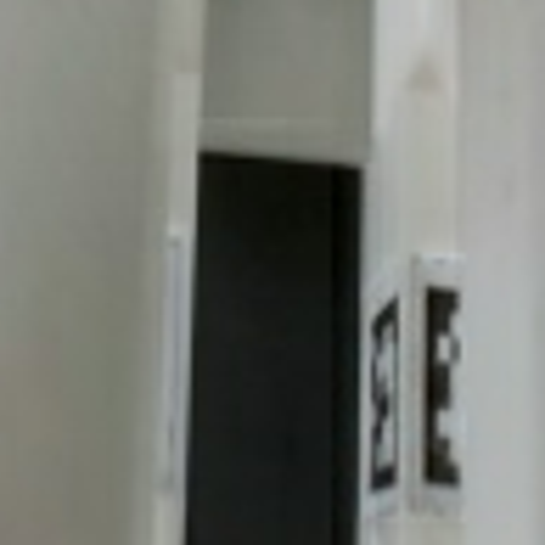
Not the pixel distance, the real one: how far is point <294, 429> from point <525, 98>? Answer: 0.128 metres
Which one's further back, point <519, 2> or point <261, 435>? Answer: point <261, 435>
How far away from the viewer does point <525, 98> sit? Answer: 0.104 metres
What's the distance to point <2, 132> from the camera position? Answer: 0.098 metres
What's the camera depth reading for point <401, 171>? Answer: 0.168 metres
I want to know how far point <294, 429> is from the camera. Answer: 0.225 metres
